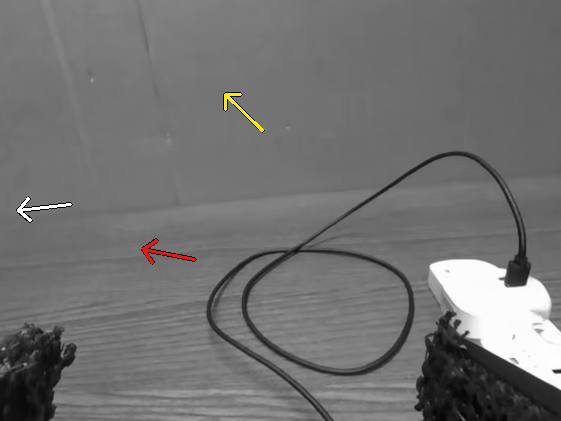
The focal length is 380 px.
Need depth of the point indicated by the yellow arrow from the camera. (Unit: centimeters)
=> 57.9 centimeters
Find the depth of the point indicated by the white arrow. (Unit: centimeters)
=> 65.0 centimeters
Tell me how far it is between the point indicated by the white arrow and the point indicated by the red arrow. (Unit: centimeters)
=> 31.9 centimeters
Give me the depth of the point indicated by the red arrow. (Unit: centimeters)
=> 52.1 centimeters
